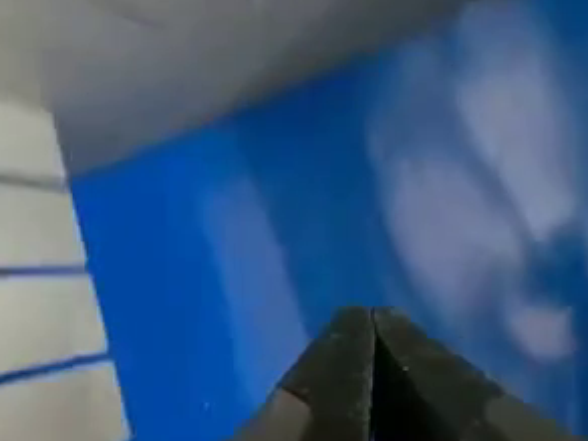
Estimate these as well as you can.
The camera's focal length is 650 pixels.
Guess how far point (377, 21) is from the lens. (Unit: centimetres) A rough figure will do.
about 26 centimetres

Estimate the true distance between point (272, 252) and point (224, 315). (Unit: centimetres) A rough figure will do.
about 4 centimetres

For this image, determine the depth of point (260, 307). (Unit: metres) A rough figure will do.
about 0.31 metres

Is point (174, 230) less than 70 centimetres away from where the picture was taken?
yes

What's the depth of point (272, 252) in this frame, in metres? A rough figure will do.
about 0.31 metres

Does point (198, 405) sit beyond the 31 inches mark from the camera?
no

